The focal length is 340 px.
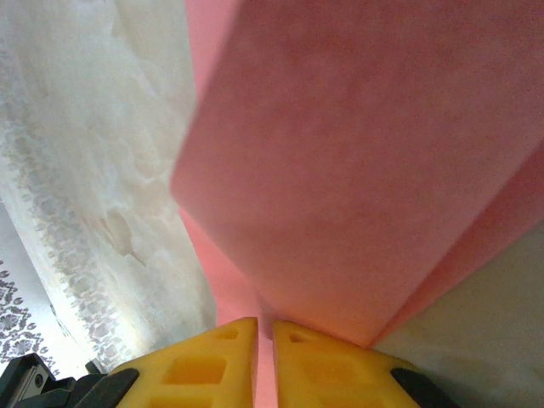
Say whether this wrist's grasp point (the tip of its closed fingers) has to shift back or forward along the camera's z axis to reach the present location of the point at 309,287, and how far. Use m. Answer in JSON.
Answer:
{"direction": "back", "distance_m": 0.017}

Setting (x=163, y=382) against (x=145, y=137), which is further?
(x=145, y=137)

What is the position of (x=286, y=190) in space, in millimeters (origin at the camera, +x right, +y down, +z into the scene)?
(3, -3, 69)

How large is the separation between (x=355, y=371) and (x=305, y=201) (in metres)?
0.034

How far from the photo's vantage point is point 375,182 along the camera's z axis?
0.054m

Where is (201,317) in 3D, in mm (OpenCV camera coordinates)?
(-27, 42, 129)

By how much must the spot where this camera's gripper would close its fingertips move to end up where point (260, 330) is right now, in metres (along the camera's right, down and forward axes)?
(-0.004, 0.001, 0.006)

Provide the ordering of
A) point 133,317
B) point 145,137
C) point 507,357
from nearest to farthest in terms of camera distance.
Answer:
point 507,357 → point 145,137 → point 133,317

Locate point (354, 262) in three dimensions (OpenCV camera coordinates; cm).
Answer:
(1.6, 1.0, 6.4)

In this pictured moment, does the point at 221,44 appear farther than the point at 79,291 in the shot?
No

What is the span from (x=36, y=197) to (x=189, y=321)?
9.72 inches

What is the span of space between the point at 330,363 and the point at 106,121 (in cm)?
11.0

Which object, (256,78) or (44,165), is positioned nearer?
(256,78)

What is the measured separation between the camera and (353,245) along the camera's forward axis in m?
0.062

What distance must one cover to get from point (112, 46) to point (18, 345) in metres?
0.750

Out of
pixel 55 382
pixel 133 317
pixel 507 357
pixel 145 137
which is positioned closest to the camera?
pixel 507 357

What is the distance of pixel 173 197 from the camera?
10.7cm

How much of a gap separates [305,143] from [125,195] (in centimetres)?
10.1

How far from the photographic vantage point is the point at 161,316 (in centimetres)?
16.6

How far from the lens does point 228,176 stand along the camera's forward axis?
0.268ft

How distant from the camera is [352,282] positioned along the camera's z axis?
0.066 m

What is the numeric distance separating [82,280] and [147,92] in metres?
0.252

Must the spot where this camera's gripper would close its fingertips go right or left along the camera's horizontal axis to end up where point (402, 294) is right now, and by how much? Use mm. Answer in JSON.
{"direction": "right", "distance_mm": 22}

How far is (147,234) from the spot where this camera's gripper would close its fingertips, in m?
0.071

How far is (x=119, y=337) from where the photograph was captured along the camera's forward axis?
26.9 cm

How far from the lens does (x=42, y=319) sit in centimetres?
64.7

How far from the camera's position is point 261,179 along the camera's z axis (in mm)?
73
